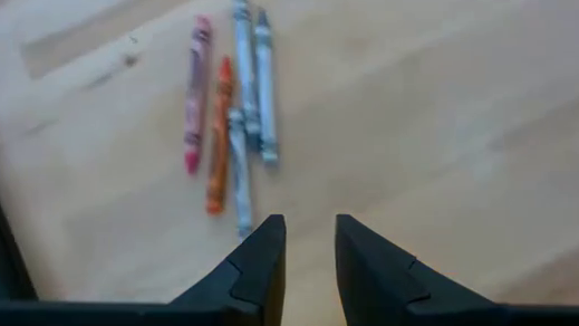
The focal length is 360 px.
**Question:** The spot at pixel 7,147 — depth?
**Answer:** Maybe 223 millimeters.

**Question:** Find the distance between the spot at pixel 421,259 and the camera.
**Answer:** 200 millimeters.

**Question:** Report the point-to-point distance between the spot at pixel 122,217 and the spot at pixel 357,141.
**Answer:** Around 147 millimeters.

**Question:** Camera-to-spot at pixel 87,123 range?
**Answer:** Roughly 219 millimeters.

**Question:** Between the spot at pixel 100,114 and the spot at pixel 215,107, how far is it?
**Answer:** Approximately 74 millimeters.

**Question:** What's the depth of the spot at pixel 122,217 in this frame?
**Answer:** It's 215 millimeters away.

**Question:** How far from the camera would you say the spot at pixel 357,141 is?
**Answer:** 207 millimeters, roughly.

